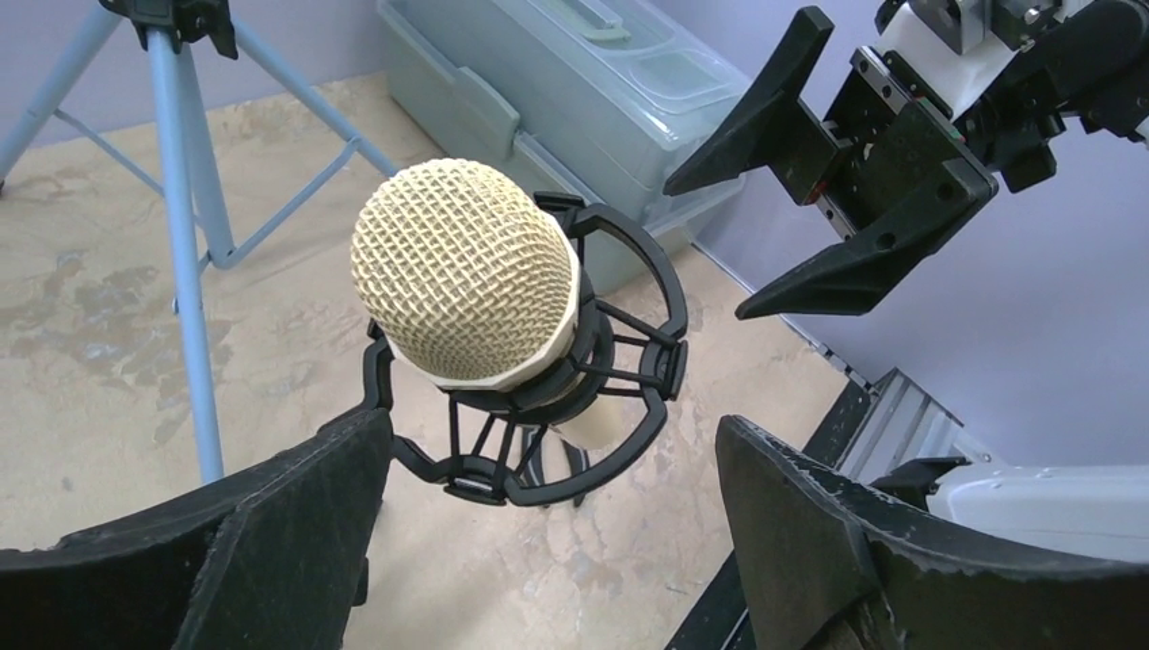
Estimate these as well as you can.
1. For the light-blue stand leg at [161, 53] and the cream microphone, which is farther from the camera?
the light-blue stand leg
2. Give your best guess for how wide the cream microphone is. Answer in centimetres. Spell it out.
five centimetres
